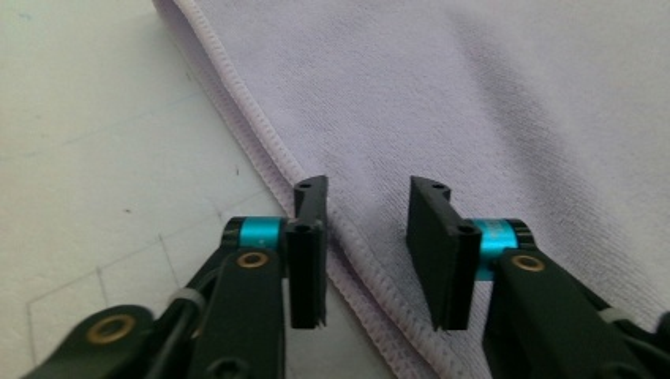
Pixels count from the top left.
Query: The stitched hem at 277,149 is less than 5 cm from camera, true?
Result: No.
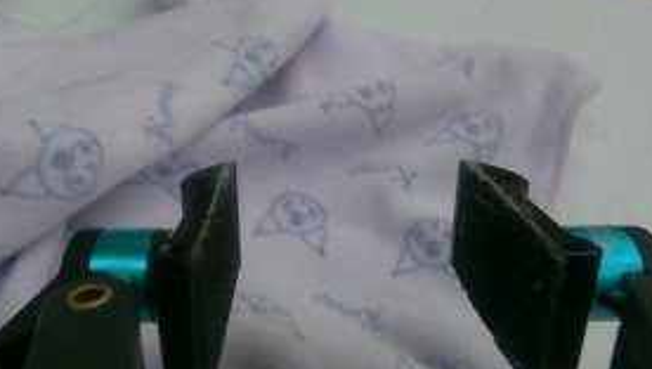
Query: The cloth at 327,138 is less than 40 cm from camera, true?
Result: Yes.
